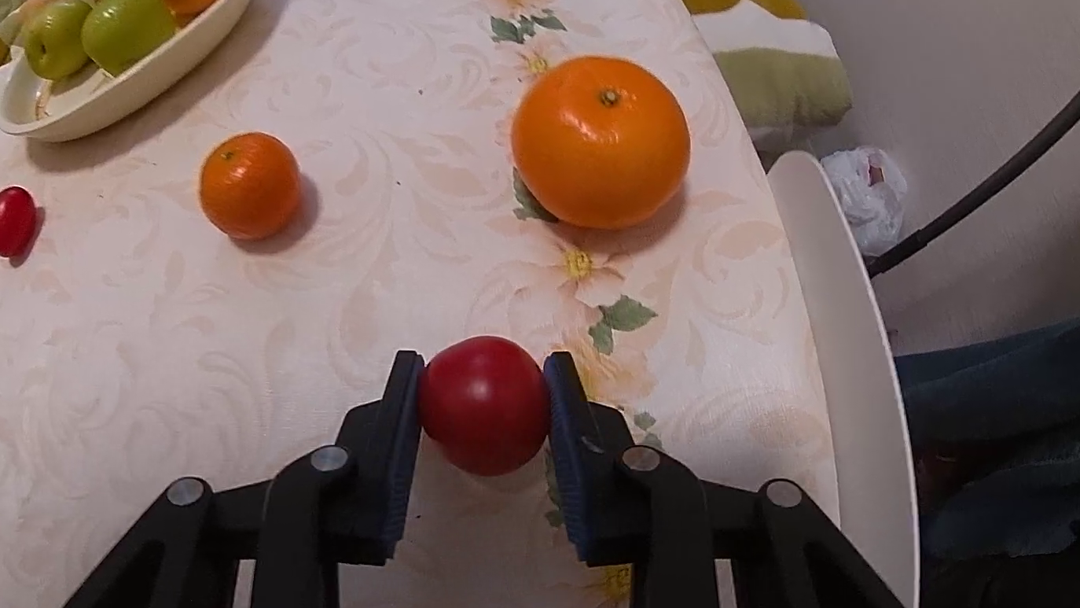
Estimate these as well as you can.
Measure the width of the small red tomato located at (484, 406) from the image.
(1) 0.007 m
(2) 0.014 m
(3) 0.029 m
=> (3)
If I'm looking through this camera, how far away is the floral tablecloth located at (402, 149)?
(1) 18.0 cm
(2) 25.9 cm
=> (1)
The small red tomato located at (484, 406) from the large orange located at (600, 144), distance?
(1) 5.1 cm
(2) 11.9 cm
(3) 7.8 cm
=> (3)
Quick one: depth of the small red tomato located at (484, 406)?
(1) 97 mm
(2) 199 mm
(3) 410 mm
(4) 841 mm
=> (1)
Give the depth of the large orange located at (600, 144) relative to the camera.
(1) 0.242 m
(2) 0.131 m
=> (2)
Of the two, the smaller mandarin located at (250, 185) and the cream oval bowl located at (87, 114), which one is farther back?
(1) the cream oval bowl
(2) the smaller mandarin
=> (1)
